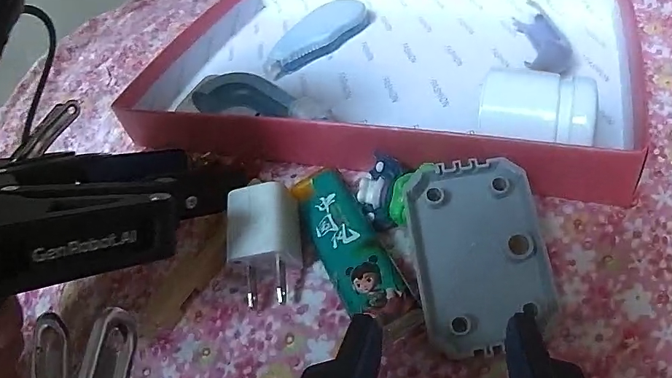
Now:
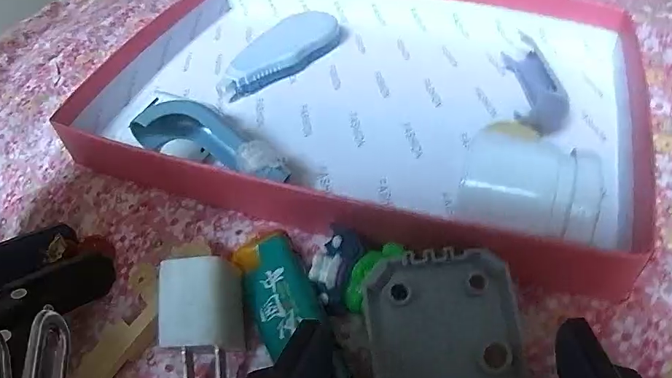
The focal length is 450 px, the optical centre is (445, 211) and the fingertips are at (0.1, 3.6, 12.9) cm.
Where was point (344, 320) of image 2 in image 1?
[389, 234]
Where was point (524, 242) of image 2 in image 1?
[536, 148]
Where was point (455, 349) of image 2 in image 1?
[484, 240]
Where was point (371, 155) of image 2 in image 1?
[404, 107]
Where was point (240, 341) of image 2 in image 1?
[297, 253]
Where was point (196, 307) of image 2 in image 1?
[260, 222]
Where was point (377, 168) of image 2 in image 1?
[411, 117]
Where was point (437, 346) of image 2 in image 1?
[469, 238]
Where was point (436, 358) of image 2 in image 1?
[468, 248]
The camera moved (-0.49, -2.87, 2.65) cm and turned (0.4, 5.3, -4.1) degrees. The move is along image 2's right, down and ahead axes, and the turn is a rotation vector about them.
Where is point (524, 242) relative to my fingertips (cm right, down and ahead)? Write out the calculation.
Same point in image 1: (536, 148)
Lens distortion: small
Corrected for the turn = (536, 148) rotated by (-0.4, -5.3, 4.1) degrees = (497, 157)
Shift in y = 157 - 242 = -85 px
Pixels from centre = 157 - 211 = -54 px
Depth = (focal length × move down - pixels from centre × move ahead) / shift = (450 × (-2.87) - (-54) × 2.65) / (-85) = (-1291.5 - (-143.1)) / (-85) = -1148.4 / (-85) = 13.5 cm
Right of the camera = (x - centre x) × depth / focal length = (524 - 445) × 13.5 / 450 = 2.4 cm
Down from the camera = (y - centre y) × depth / focal length = (242 - 211) × 13.5 / 450 = 0.9 cm
From the fingertips = (right, down, depth) - fingertips = (2.4, 0.9, 13.5) - (0.1, 3.6, 12.9) = (2.3, -2.7, 0.6) cm
Between the fingers? no
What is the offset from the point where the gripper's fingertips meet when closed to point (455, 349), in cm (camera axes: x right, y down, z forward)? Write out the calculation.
Same point in image 1: (484, 240)
Lens distortion: small
Corrected for the turn = (484, 240) rotated by (-0.4, -5.3, 4.1) degrees = (440, 244)
Shift in y = 244 - 349 = -105 px
Pixels from centre = 244 - 211 = 33 px
Depth = (focal length × move down - pixels from centre × move ahead) / shift = (450 × (-2.87) - 33 × 2.65) / (-105) = (-1291.5 - 87.45) / (-105) = -1378.95 / (-105) = 13.1 cm
Right of the camera ≈ 0.3 cm
Down from the camera ≈ 4.2 cm
From the fingertips = (right, down, depth) - fingertips = (0.3, 4.2, 13.1) - (0.1, 3.6, 12.9) = (0.2, 0.6, 0.2) cm
Between the fingers? yes
